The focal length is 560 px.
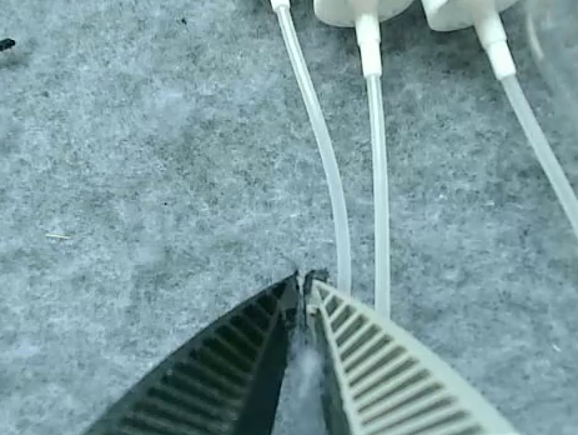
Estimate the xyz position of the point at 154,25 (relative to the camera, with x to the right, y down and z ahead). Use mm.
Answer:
(-35, -50, 149)

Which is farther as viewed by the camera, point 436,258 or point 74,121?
point 74,121

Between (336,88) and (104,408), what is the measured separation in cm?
10.0

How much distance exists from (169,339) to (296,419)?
3.8 centimetres

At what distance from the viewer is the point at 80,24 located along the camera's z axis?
0.507 feet

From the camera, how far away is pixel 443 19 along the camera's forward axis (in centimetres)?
12.2

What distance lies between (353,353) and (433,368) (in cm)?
1.5

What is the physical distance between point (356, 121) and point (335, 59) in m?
0.02

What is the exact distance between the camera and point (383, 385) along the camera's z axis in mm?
93

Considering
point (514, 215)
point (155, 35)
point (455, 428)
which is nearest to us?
point (455, 428)

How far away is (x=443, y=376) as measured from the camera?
0.09 metres

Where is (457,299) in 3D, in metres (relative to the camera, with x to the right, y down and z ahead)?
(0.039, 0.019, 0.130)

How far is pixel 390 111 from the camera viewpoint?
0.14 meters

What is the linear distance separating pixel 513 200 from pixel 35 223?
0.12 m

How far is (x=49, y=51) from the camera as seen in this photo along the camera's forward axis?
0.16 metres

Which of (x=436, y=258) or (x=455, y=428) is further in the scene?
(x=436, y=258)

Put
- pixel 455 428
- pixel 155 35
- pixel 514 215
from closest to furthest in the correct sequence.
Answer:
pixel 455 428 < pixel 514 215 < pixel 155 35

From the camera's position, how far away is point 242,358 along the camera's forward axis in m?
0.10

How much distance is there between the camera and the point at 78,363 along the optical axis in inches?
5.91

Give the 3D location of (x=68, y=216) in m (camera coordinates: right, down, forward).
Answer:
(-0.058, 0.000, 0.153)

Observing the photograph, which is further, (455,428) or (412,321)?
(412,321)

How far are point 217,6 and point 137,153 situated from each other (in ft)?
0.14

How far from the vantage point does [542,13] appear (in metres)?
0.13
